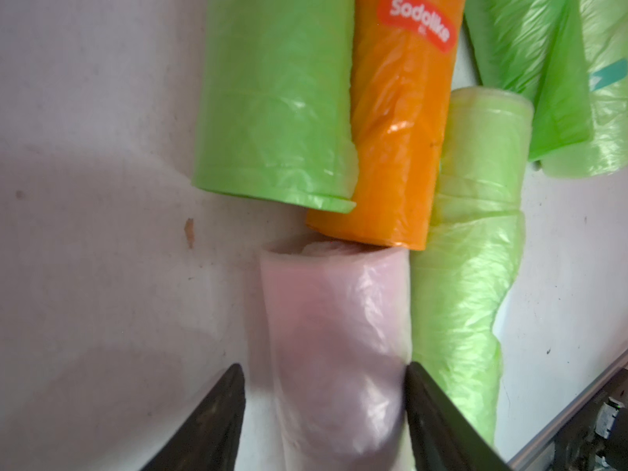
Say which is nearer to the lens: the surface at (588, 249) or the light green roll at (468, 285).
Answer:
The light green roll at (468, 285)
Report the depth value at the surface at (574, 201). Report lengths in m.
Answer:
0.231 metres
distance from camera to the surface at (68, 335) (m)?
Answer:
0.082 metres
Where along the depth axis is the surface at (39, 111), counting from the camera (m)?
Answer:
0.074 metres
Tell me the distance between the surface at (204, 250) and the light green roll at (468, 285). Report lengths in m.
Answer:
0.099 metres
